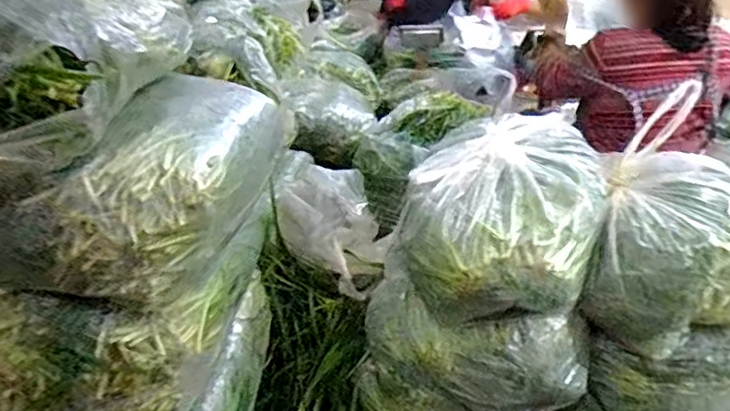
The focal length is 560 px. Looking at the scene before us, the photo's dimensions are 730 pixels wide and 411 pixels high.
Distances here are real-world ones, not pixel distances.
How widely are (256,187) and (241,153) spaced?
0.077 meters

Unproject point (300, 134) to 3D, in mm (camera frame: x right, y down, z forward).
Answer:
(-208, -232, 1812)

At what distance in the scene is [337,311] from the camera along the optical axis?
4.242 feet

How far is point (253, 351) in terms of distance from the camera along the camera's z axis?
108.4 centimetres

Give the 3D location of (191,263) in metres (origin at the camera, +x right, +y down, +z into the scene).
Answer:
(-0.240, 0.079, 0.768)

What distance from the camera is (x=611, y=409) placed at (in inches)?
34.58

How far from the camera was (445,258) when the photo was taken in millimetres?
839

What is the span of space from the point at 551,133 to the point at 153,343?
76.1cm

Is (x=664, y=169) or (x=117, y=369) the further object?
(x=664, y=169)

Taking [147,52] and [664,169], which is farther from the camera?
[664,169]

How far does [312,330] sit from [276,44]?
75.8 cm

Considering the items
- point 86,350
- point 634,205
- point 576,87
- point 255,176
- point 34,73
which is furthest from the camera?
point 576,87

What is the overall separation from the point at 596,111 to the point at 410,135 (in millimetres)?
505

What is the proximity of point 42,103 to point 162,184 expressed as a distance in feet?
0.543

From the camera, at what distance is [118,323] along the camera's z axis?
2.474ft

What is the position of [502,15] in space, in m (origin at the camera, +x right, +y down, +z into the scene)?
(0.581, -0.803, 2.349)

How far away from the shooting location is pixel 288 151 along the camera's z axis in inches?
66.74

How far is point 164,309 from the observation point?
777 mm

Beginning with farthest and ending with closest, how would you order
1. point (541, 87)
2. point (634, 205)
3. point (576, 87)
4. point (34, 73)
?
1. point (541, 87)
2. point (576, 87)
3. point (634, 205)
4. point (34, 73)

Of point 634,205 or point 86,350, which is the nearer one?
point 86,350

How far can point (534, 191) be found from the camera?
0.862 metres

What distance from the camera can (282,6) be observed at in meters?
1.659

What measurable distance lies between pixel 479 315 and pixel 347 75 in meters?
1.629
